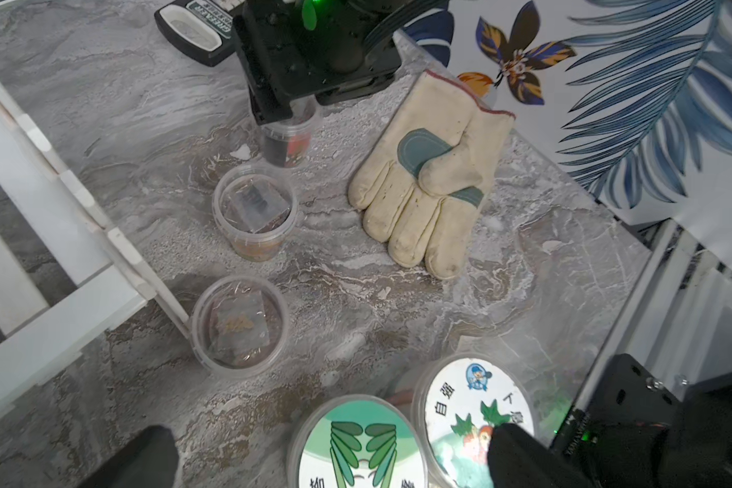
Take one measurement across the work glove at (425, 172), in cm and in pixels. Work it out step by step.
Real span ≈ 13.4 cm
Edges: (373, 150), (484, 197)
Span in the image = sqrt((484 - 373)^2 + (197 - 150)^2) = 121 px
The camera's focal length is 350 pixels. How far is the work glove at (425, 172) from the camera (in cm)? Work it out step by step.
Distance from the camera = focal length * real span / span in the image = 350 * 13.4 / 121 = 38.8 cm
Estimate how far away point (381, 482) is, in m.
0.201
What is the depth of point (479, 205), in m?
0.383
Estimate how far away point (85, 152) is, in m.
0.340
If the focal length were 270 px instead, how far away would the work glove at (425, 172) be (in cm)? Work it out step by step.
Distance from the camera = focal length * real span / span in the image = 270 * 13.4 / 121 = 29.9 cm
